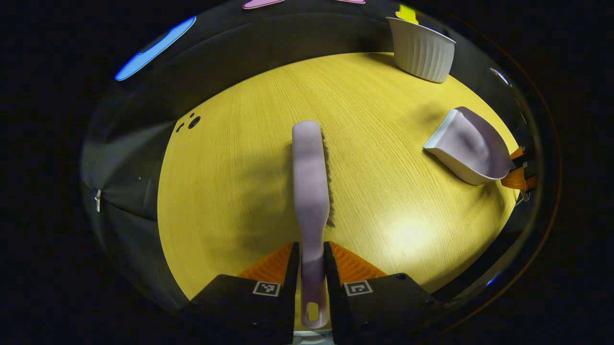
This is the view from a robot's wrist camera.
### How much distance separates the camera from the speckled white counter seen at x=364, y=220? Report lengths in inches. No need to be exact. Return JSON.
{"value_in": null}

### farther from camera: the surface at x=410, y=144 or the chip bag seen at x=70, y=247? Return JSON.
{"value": null}

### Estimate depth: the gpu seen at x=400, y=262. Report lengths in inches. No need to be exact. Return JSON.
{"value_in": null}

